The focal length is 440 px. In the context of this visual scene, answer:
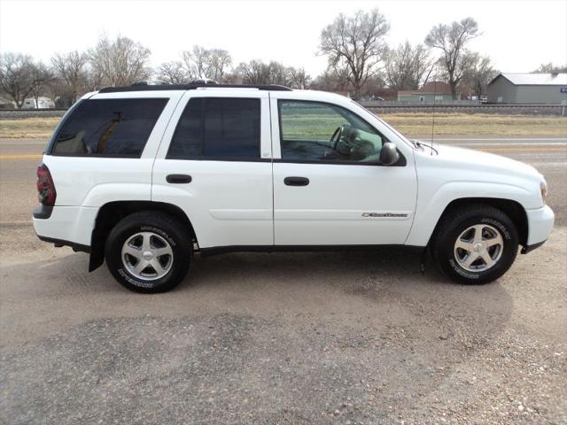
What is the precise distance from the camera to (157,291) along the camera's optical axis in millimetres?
4066

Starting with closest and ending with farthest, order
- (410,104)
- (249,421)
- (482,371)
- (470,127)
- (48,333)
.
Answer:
(249,421) → (482,371) → (48,333) → (470,127) → (410,104)

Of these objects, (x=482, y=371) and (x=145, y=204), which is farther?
(x=145, y=204)

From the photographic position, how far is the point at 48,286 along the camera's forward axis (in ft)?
14.0

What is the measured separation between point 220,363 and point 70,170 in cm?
218

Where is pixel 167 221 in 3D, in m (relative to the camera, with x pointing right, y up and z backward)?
(-1.03, -0.08, -3.95)

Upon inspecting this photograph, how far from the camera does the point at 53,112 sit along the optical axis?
127ft

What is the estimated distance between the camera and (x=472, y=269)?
164 inches

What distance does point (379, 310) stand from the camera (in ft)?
12.2

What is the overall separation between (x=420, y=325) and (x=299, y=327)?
37.3 inches

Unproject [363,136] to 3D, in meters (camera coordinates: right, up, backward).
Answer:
(0.74, 0.69, -4.07)

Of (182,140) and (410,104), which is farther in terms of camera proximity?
(410,104)

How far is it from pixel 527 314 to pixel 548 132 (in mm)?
22074

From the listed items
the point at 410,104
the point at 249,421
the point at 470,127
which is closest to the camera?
the point at 249,421

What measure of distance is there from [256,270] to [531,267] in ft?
9.43

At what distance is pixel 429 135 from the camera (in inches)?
797

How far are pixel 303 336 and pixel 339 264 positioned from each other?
1585 mm

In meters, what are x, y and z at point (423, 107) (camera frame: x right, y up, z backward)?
(12.92, 9.72, -41.09)

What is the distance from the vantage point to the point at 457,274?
414cm

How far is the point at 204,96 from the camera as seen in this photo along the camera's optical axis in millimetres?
3969

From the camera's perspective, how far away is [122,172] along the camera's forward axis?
12.6 ft

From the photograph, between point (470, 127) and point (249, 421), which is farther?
point (470, 127)

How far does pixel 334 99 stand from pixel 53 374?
310 cm
